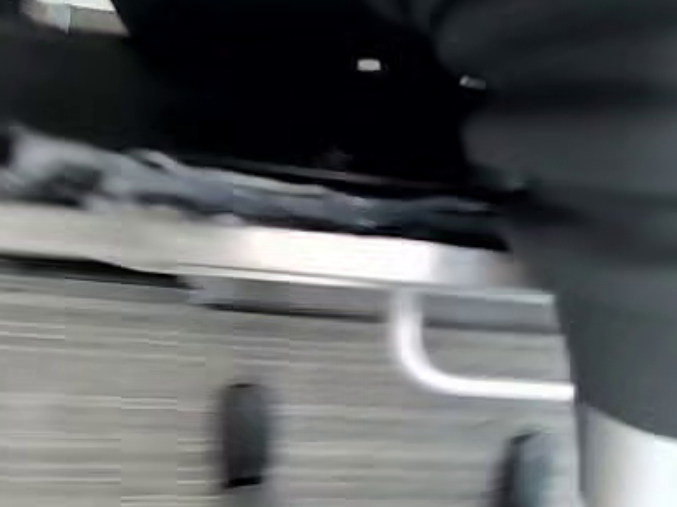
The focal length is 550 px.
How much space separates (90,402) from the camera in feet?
2.064

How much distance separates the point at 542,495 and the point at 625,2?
2.104 feet

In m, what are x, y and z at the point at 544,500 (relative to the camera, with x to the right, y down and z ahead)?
(0.253, 0.306, 0.618)

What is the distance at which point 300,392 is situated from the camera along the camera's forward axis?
63.9 centimetres

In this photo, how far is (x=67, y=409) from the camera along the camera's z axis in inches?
24.72

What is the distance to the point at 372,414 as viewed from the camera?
0.640m

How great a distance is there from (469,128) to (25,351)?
2.046ft

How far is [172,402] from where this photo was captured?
0.632m

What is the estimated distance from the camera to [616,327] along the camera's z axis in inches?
5.25

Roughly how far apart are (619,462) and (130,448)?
561 mm

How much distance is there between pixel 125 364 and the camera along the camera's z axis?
0.634 metres

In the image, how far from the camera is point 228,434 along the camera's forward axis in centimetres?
60.0

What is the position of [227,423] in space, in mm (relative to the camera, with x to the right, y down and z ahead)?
(-123, 189, 606)

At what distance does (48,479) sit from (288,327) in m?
0.308

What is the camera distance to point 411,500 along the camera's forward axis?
634mm

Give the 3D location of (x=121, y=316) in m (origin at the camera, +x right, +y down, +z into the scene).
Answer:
(-0.237, 0.073, 0.638)
